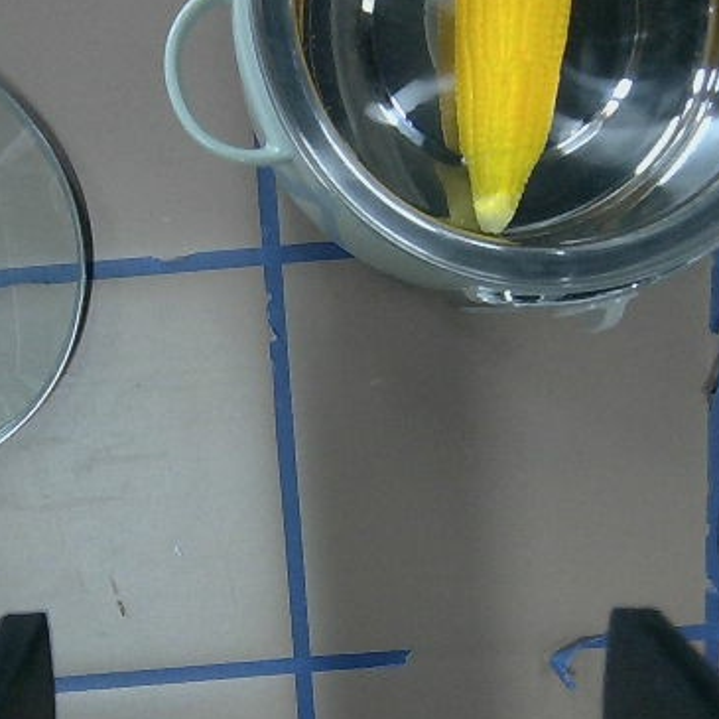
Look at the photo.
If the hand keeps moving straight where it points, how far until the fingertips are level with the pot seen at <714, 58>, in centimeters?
around 26.4 centimeters
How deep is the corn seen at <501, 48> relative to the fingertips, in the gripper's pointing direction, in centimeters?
around 25.4 centimeters
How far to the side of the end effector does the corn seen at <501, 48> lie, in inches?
right 3.2 inches
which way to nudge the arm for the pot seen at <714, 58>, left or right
right
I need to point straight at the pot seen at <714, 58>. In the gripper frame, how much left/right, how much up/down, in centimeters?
right 17.3 centimeters / up 13.6 centimeters
